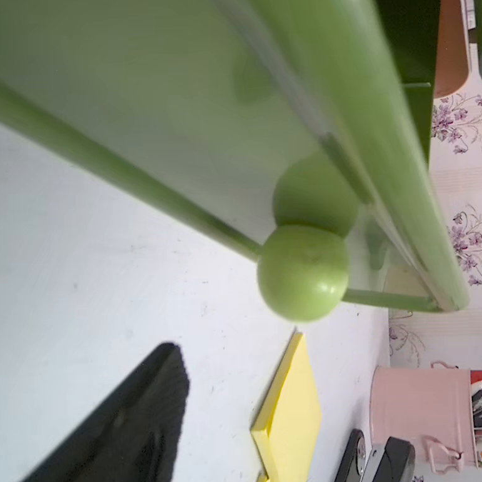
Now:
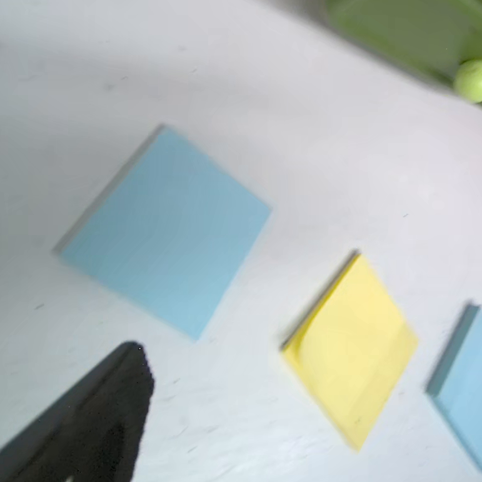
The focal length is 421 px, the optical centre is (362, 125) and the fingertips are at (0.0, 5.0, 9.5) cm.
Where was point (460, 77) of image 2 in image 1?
[287, 269]
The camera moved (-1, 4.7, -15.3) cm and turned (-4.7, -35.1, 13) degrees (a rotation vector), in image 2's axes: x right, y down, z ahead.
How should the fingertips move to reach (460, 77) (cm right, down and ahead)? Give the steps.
In image 1: (287, 269)
Lens distortion: small
Without the rotation = (287, 269) rotated by (4.7, 35.1, -13) degrees = (590, 227)
Parallax in y = 227 - 77 = 150 px
Pixels from centre = 227 - 125 = 102 px
Depth = (focal length * move down - pixels from centre * move ahead) / parallax = (421 * 4.7 - 102 * (-15.3)) / 150 = (1978.7 - (-1560.6)) / 150 = 3539.3 / 150 = 23.6 cm
Right of the camera: about 5.5 cm
Down from the camera: about -2.5 cm
Offset = (right, down, depth) - fingertips = (5.5, -2.5, 23.6) - (0.0, 5.0, 9.5) = (5.5, -7.5, 14.1) cm
Between the fingers? no
